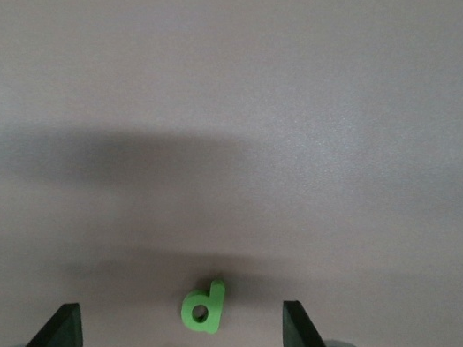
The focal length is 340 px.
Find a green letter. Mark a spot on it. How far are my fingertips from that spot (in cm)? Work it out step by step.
Where the fingertips would meet: at (182, 307), depth: about 16.4 cm
Green letter: at (209, 300), depth: about 21.3 cm
Ahead = object depth - fingertip depth = 21.3 - 16.4 = 4.9 cm
Right of the fingertips: about 1.4 cm
Down from the fingertips: about 1.3 cm
Straight-line distance = sqrt(ahead^2 + right^2 + down^2) = sqrt(4.9^2 + 1.4^2 + 1.3^2) = 5.3 cm
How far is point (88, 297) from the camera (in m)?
0.22
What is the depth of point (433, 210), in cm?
21.1
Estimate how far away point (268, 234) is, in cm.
21.5
